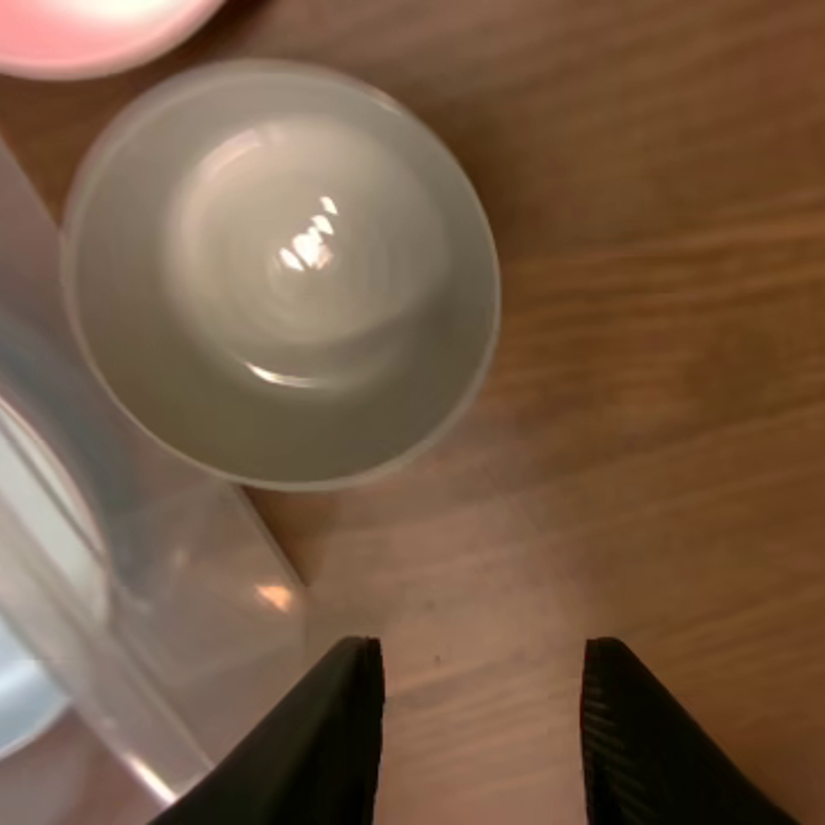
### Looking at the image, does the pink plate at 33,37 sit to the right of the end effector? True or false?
False.

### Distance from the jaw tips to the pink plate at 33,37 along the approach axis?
Estimated 15.9 cm.

